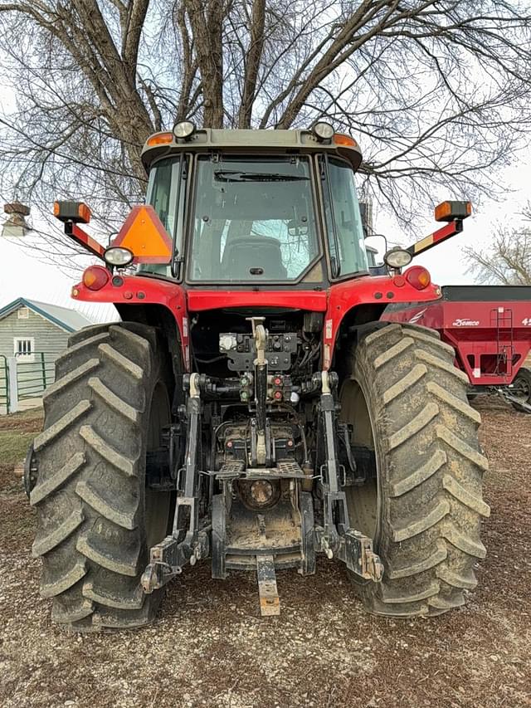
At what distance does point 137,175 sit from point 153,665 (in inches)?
340

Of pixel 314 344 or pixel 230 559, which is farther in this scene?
pixel 314 344

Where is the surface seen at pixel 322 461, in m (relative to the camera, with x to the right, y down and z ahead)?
(0.31, 0.58, 2.99)

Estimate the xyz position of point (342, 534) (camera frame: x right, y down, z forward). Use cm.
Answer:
(35, 83, 255)

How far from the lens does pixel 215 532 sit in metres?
2.65

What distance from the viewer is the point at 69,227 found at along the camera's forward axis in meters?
2.88

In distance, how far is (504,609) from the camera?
9.45 ft

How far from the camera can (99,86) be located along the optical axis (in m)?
9.45

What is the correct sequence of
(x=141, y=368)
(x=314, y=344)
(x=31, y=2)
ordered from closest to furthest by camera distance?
1. (x=141, y=368)
2. (x=314, y=344)
3. (x=31, y=2)

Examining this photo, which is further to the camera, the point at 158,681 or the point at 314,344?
the point at 314,344

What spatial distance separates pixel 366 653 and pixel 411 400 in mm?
1133

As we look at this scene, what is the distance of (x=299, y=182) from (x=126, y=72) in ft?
24.7

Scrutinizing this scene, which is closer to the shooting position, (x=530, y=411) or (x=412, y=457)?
(x=412, y=457)

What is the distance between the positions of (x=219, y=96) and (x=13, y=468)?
6802 millimetres

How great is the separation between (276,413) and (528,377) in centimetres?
825

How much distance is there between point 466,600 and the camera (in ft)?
9.66

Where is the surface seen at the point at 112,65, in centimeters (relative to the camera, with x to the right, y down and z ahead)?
(-254, -479, 927)

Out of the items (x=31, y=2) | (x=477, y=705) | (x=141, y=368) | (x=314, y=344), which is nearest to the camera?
(x=477, y=705)

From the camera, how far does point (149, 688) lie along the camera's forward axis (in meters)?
2.25

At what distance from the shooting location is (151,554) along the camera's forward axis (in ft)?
7.54

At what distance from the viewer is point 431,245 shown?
3189mm

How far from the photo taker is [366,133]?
1099cm

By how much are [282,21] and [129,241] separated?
8973 millimetres
